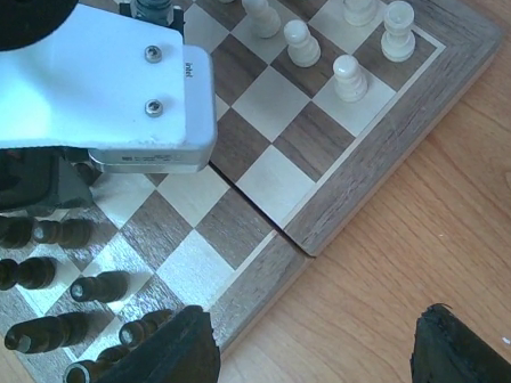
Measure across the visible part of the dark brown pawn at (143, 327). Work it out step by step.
Real span: about 2.7 cm
Edge pixels: (120, 340), (171, 314)
Span in the image = sqrt((171 - 120)^2 + (340 - 314)^2) = 57 px
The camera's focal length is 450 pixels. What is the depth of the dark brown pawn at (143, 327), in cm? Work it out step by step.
Distance from the camera = focal length * real span / span in the image = 450 * 2.7 / 57 = 21.3 cm
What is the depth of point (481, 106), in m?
0.235
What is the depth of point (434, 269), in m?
0.224
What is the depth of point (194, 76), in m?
0.148
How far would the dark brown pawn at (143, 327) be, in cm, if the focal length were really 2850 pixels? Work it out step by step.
Distance from the camera = focal length * real span / span in the image = 2850 * 2.7 / 57 = 135.0 cm
